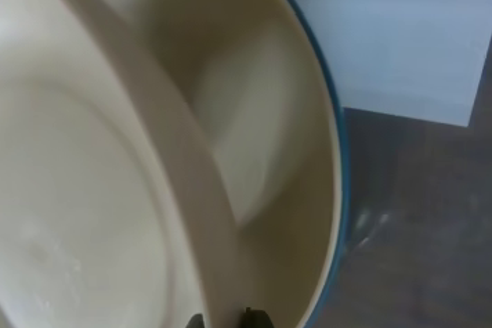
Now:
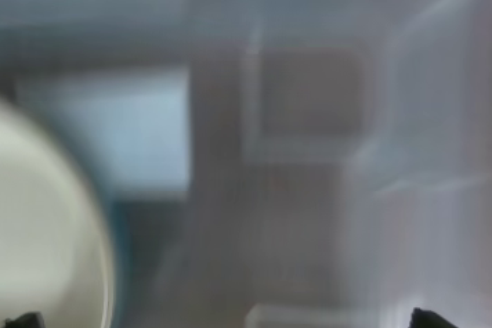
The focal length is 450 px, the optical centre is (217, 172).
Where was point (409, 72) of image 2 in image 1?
out of view
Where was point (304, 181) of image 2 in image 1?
out of view
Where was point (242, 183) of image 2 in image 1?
out of view
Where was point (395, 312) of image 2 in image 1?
out of view
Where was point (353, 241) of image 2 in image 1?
out of view
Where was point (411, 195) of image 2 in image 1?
out of view
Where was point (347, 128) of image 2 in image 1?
out of view
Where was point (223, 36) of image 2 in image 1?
out of view
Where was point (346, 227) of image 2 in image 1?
out of view
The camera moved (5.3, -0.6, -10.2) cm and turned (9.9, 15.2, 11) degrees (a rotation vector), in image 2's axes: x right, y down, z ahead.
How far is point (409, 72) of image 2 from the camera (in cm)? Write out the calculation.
In image 1: out of view, so can't triangulate
Depth by eye ~ 25.1 cm
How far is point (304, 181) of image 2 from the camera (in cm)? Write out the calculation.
In image 1: out of view, so can't triangulate
Depth by eye ~ 27.2 cm
